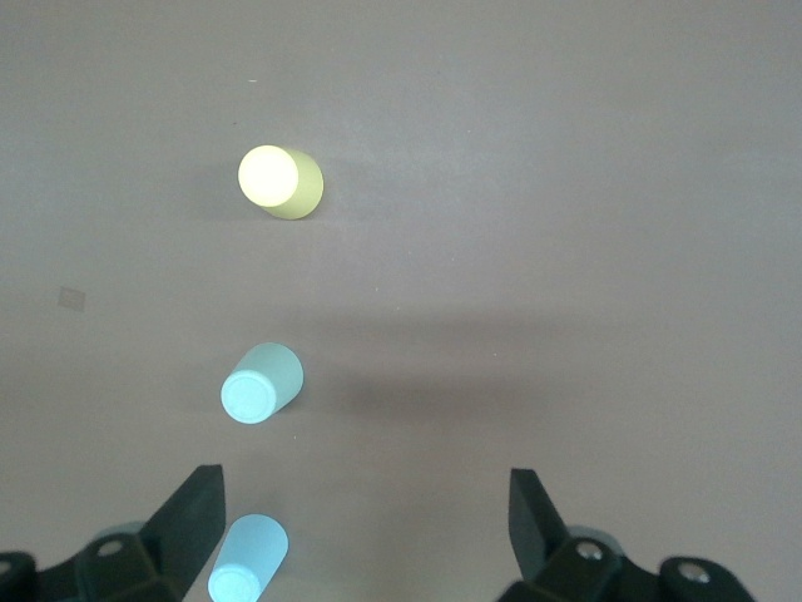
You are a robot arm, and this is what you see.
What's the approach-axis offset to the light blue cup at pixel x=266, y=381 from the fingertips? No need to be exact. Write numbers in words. thirty-one centimetres
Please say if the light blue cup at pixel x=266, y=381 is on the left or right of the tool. left
